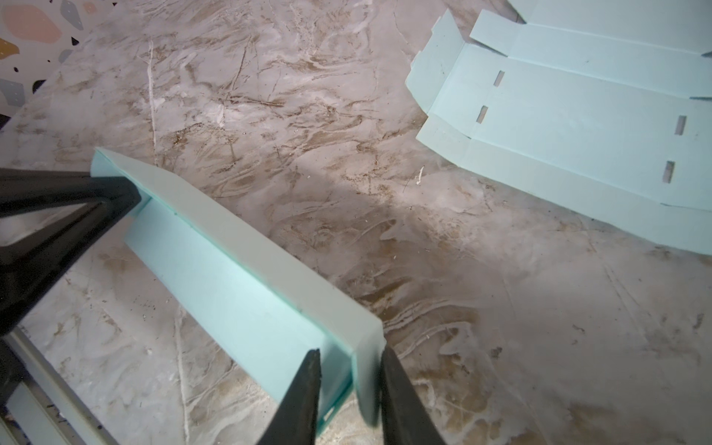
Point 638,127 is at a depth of 8.3 inches.
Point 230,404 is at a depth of 7.9 inches.
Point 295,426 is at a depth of 2.4 inches.
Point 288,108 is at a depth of 11.5 inches.
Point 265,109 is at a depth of 11.8 inches.
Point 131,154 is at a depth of 12.5 inches.
